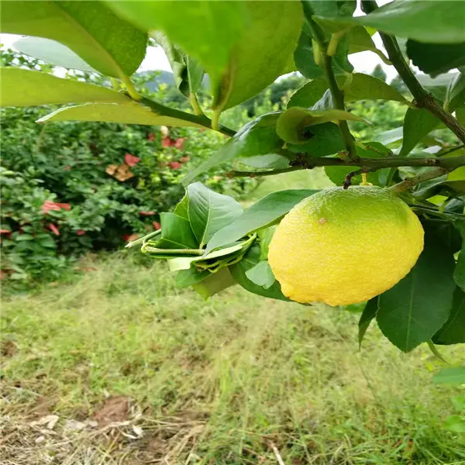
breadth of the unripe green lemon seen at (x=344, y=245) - 2.3 inches.
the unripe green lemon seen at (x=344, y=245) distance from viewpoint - 13.9 inches.
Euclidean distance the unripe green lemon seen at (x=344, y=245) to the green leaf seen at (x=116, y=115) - 5.0 inches.
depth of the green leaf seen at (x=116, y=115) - 13.8 inches.
